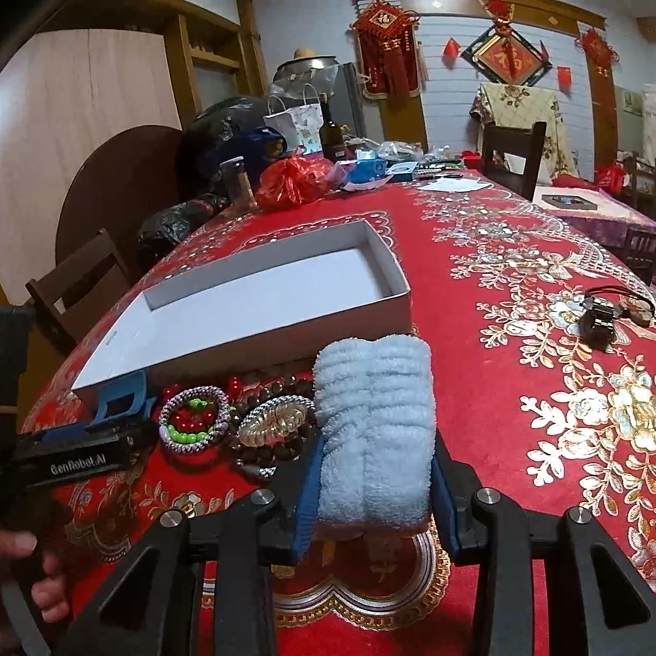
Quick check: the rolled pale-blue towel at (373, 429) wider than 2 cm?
Yes
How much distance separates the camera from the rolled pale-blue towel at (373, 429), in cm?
10.4 cm
